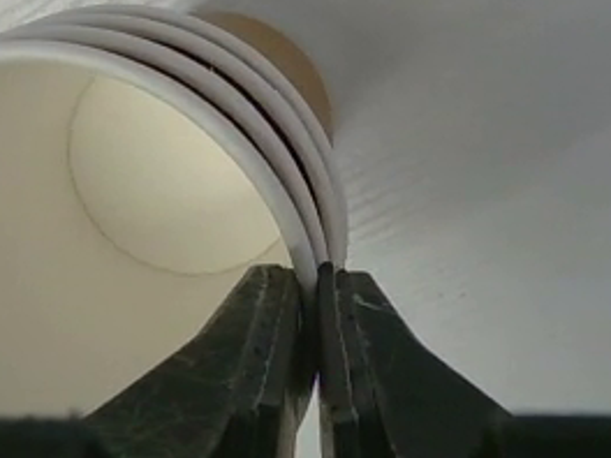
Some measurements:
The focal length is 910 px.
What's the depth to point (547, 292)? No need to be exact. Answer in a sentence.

In this image, the depth of point (547, 292) is roughly 28 centimeters.

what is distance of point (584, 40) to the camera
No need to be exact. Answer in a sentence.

Seen from the camera, point (584, 40) lies at a depth of 26 centimeters.

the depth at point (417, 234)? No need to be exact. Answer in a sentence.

From the lens, point (417, 234) is about 28 centimeters away.

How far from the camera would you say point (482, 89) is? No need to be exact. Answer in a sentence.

The estimated depth of point (482, 89) from the camera is 26 centimeters.

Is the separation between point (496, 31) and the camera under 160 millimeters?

No.

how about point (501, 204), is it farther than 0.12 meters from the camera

Yes.

